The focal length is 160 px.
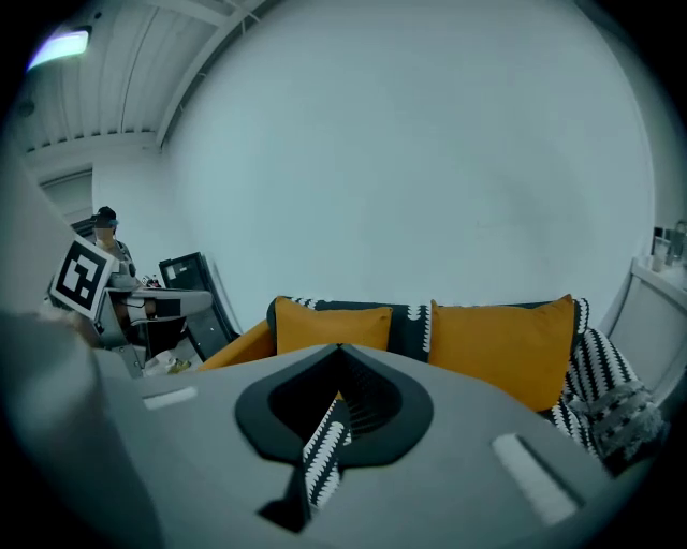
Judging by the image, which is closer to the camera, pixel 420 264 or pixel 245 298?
pixel 420 264

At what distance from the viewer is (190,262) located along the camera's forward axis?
3.662ft

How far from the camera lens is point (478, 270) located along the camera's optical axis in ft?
1.61

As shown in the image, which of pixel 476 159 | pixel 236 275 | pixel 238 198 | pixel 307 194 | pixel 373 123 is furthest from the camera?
pixel 236 275

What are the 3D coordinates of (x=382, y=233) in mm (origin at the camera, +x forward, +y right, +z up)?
(607, 155, 151)

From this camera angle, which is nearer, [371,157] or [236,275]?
[371,157]

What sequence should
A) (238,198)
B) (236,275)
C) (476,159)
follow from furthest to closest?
(236,275) → (238,198) → (476,159)

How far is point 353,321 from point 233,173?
115.6cm

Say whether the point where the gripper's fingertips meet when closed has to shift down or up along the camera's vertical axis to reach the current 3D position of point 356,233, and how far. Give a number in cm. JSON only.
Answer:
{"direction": "up", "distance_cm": 21.3}

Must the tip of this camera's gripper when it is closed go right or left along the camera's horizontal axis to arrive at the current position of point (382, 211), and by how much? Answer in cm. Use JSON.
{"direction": "right", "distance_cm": 15.9}

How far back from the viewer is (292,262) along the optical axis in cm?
85.1

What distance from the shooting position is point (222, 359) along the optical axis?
640 millimetres

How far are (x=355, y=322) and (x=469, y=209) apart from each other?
56.8 cm

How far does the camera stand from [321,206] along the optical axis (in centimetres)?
68.0

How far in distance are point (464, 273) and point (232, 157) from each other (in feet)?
4.70

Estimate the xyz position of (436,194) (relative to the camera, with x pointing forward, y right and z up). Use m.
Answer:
(0.481, 0.322, 0.266)

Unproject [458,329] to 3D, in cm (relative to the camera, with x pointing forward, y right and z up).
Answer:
(38.9, 32.9, -16.2)

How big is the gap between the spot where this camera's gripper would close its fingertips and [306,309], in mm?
648

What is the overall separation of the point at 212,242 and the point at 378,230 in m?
1.42

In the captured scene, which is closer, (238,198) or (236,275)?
(238,198)

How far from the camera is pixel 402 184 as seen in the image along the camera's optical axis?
1.707 feet

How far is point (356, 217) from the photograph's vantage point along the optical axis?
2.068ft

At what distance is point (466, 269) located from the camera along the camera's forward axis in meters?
0.51

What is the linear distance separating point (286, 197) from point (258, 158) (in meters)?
0.33

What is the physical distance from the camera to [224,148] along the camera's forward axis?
2.714 feet

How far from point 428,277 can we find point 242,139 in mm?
1282

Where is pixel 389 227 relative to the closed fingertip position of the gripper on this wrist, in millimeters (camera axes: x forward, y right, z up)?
(484, 184, 221)
